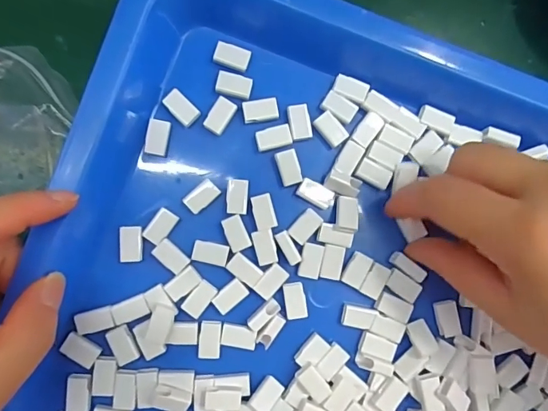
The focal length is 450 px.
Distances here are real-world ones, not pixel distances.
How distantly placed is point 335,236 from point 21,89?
0.162 m

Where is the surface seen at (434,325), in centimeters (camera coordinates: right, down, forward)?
(8.4, 6.3, 23.7)

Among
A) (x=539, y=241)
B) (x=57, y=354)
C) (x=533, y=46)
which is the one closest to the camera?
(x=539, y=241)

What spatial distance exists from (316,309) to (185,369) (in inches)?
2.87

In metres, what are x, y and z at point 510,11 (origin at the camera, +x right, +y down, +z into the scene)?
(0.131, -0.107, 0.250)

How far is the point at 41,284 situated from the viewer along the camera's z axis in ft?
0.619

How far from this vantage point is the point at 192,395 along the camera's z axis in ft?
0.726

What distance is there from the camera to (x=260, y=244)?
22.9cm

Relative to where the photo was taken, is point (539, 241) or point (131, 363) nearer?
point (539, 241)

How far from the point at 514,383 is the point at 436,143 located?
0.130m

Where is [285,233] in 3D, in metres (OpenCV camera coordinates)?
(0.006, 0.014, 0.226)

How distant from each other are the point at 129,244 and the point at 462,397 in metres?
0.183

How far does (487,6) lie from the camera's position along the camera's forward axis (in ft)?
0.819

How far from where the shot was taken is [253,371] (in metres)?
0.229

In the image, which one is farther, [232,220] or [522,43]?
[522,43]

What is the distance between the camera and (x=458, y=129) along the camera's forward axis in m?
0.236

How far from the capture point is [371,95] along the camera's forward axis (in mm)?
232

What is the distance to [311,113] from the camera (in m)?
0.232

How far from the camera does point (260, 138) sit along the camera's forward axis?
0.228 meters

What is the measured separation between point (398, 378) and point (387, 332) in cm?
2.3

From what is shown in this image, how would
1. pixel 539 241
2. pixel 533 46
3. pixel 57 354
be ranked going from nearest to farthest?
1. pixel 539 241
2. pixel 57 354
3. pixel 533 46

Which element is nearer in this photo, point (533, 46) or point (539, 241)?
point (539, 241)

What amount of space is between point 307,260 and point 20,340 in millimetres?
130
